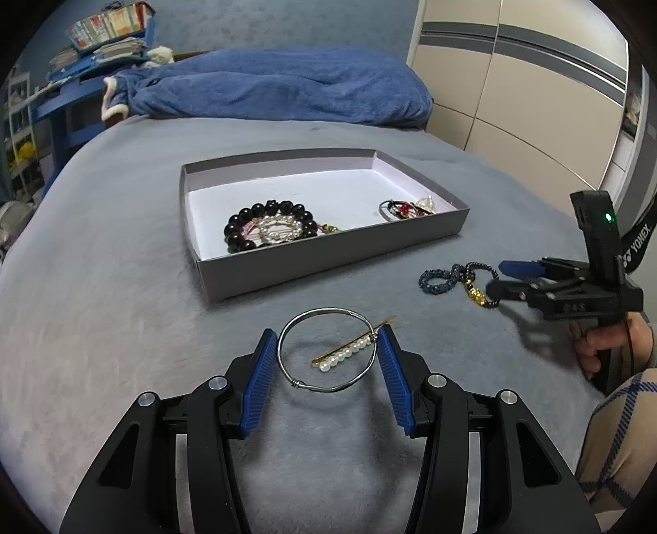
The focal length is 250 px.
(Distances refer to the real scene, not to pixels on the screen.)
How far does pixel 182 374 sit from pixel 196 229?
0.463 feet

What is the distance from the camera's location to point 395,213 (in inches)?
11.17

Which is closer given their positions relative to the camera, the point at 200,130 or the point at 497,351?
the point at 497,351

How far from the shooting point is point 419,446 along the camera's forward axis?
0.104 meters

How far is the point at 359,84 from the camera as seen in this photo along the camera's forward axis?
848 mm

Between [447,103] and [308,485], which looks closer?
[308,485]

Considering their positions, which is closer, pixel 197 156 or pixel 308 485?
pixel 308 485

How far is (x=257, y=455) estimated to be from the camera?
93 millimetres

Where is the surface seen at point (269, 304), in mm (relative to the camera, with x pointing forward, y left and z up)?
(164, 40, -22)

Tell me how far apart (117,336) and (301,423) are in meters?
0.130

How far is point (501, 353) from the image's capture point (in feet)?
0.509

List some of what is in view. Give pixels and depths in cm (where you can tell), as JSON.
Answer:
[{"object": "wire bangle", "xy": [327, 350]}, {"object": "bed", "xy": [123, 287], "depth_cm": 14.7}]

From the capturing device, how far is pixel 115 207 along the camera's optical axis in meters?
0.221

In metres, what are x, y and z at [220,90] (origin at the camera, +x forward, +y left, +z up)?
(0.700, 0.404, 0.677)

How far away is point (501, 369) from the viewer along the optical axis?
14.5 cm

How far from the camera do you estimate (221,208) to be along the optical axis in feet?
0.798

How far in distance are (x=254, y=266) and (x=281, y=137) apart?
0.464 metres

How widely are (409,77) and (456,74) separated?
28.97 inches
